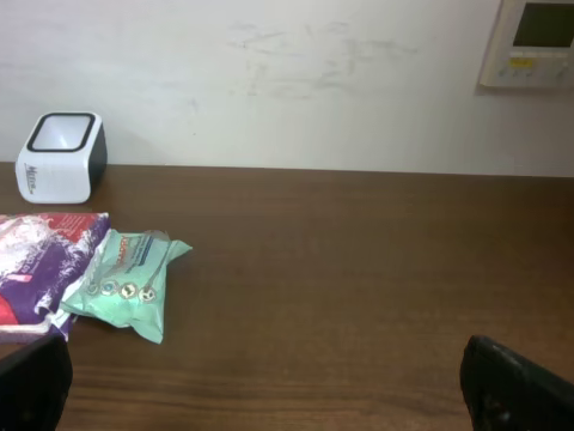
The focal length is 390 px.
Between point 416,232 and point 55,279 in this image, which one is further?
point 416,232

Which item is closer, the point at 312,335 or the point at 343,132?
the point at 312,335

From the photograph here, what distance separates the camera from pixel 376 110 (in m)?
0.596

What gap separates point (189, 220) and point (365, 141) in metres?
0.309

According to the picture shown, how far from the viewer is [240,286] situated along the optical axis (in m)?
0.371

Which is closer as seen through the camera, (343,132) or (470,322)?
(470,322)

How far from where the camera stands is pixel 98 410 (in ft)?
0.823

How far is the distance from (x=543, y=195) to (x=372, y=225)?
1.003 feet

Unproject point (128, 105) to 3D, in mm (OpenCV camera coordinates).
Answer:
(-238, -164, 566)

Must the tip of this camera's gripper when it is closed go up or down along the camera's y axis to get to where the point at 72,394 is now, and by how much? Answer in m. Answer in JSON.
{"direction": "down", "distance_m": 0.090}

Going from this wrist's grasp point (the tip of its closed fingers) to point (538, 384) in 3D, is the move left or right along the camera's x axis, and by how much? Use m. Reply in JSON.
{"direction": "right", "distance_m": 0.051}

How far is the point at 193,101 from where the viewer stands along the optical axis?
56.9 cm

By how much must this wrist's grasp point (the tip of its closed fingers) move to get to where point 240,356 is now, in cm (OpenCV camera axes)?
(-2.9, 7.5, 20.6)

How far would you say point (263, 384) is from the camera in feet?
0.918

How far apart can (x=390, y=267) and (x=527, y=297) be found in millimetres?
131

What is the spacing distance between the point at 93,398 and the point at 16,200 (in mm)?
350

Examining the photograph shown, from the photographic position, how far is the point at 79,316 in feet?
1.052

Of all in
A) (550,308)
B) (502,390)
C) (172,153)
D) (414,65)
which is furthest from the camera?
(172,153)

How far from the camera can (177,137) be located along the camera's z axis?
0.596 meters

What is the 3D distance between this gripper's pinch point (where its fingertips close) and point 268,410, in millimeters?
195

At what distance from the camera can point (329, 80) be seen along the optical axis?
567 mm

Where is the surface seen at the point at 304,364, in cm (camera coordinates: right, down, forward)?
(1.3, 11.4, 29.9)

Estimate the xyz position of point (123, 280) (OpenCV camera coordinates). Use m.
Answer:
(-0.132, 0.053, 0.304)

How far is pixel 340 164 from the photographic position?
2.094 ft

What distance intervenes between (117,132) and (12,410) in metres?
0.579

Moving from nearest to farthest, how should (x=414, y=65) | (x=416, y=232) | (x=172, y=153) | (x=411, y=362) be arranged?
1. (x=411, y=362)
2. (x=416, y=232)
3. (x=414, y=65)
4. (x=172, y=153)

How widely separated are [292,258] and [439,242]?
0.181m
